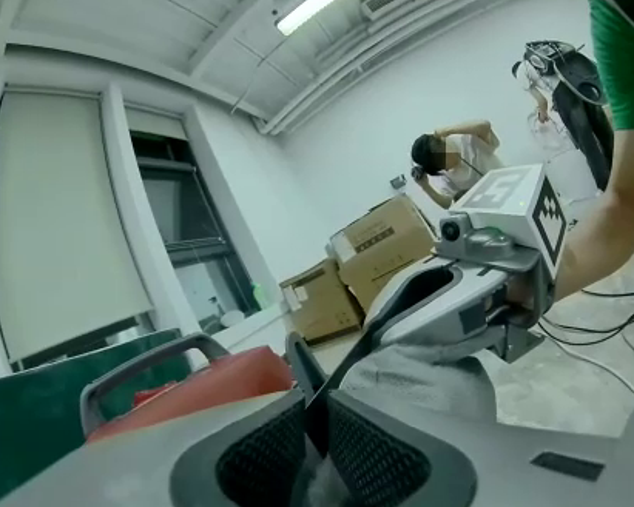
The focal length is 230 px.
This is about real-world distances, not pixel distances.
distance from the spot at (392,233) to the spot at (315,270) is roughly 0.5 m
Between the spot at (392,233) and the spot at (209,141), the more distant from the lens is the spot at (209,141).
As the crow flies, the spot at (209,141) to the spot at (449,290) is 2.3 m.
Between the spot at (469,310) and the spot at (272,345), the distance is 1.5 m.
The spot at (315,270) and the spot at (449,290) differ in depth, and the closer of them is the spot at (449,290).
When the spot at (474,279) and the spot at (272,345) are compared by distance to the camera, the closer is the spot at (474,279).
